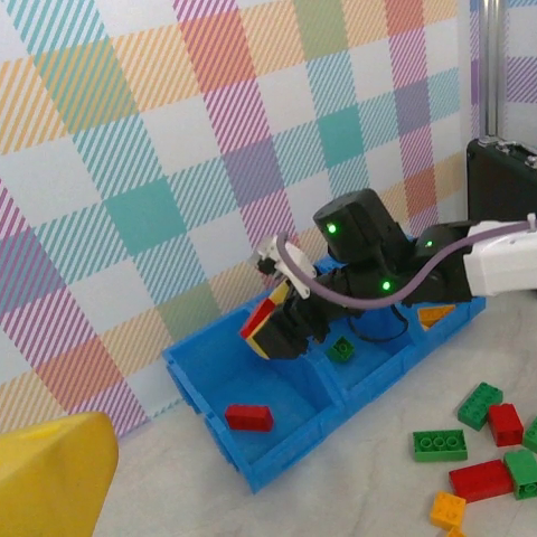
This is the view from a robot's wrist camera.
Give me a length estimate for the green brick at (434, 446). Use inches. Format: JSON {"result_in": 2.5}
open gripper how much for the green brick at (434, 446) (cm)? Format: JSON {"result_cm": 3.4}
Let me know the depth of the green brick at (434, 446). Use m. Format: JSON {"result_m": 0.544}
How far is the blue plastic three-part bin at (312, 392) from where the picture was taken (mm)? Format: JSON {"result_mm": 621}
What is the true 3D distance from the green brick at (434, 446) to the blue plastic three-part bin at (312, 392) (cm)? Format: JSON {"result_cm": 17.9}
